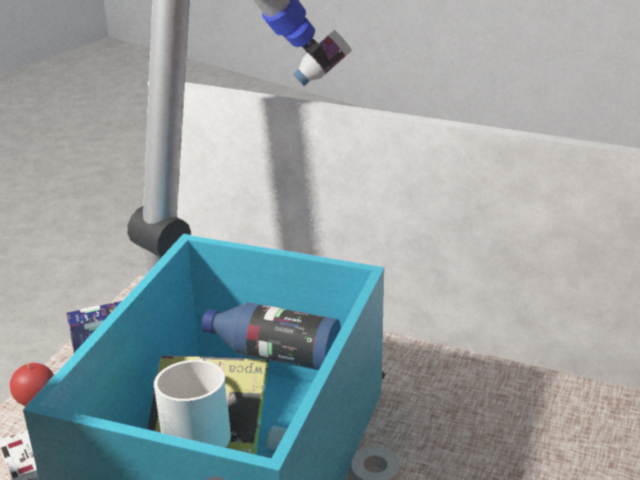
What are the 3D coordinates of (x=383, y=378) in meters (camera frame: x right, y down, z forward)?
(0.096, 0.208, 1.401)

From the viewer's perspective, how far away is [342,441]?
1178 mm

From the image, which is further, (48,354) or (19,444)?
(48,354)

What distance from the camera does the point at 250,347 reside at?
1173 millimetres

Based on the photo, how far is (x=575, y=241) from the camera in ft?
4.651

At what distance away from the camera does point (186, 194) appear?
167.6 centimetres

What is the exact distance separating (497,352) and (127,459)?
76.7 centimetres

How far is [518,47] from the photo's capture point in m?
3.852

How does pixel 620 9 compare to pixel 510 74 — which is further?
pixel 510 74

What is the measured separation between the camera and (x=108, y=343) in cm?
115.3

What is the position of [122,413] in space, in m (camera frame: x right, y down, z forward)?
(-0.258, 0.227, 1.217)

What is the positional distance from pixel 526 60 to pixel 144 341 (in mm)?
2960

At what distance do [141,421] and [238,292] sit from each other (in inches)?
8.89

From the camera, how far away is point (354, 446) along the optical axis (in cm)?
124.9

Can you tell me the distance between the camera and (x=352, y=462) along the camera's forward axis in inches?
48.13

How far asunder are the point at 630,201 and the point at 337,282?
1.471ft

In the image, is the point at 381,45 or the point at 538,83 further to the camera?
the point at 381,45
